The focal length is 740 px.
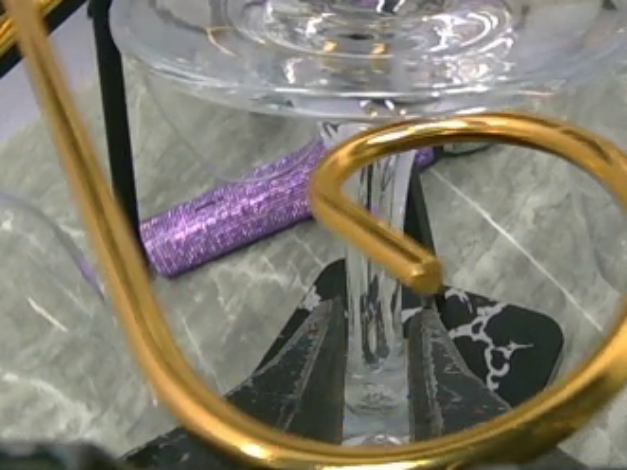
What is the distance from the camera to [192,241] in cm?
45.1

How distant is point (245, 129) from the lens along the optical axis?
554 millimetres

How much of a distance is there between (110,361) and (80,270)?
8.1cm

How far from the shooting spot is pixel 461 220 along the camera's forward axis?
447 mm

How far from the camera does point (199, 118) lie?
575 mm

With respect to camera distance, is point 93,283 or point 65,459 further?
point 93,283

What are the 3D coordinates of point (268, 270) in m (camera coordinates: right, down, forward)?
(-0.026, 0.021, 0.456)

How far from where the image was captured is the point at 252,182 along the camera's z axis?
46.3 centimetres

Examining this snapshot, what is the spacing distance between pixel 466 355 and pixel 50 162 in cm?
36.3

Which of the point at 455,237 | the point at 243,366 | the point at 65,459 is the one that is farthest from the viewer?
the point at 455,237

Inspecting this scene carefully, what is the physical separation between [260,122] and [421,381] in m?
0.468

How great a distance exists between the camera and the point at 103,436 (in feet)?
1.327

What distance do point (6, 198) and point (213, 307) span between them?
206mm

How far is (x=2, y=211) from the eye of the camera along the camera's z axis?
551mm

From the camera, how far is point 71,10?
0.477 feet

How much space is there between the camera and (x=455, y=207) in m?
0.455

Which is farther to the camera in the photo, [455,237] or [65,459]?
[455,237]

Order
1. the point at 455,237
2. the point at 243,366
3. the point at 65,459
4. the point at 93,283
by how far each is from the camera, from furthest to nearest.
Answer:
1. the point at 93,283
2. the point at 455,237
3. the point at 243,366
4. the point at 65,459

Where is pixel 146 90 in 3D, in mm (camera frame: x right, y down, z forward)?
(-132, -116, 616)

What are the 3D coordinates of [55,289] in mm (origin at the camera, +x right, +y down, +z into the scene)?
(-159, 34, 486)

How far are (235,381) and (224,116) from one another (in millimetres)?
235

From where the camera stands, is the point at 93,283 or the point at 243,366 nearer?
the point at 243,366

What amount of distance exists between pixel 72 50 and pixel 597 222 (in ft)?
1.467
